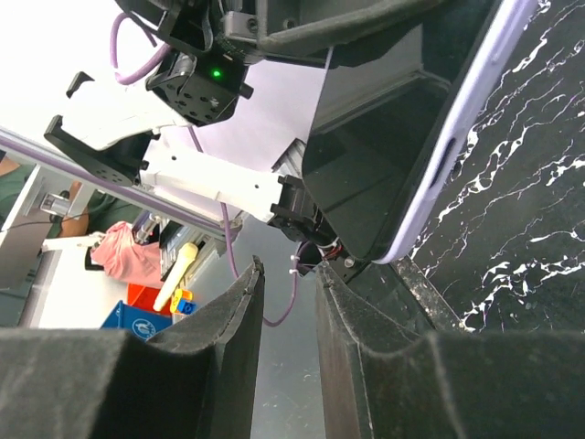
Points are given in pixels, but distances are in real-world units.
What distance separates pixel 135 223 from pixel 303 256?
991 millimetres

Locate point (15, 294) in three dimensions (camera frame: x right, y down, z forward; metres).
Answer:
(-1.759, 0.449, 2.248)

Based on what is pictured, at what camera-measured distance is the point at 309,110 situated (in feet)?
2.669

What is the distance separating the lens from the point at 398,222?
12.9 cm

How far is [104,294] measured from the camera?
105.66 inches

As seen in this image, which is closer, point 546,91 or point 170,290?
point 546,91

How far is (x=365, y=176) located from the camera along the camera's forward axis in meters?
0.139

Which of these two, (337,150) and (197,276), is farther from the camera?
(197,276)

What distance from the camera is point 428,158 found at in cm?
11.1

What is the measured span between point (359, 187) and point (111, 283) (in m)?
3.053

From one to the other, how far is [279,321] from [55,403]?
637 millimetres

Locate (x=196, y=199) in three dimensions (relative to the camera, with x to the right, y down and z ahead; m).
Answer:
(-0.229, -0.056, 0.856)

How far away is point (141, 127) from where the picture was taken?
36.7cm

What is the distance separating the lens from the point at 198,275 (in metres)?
0.974

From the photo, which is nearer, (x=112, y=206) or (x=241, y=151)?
(x=241, y=151)

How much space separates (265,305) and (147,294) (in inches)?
78.21

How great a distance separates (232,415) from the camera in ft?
0.241
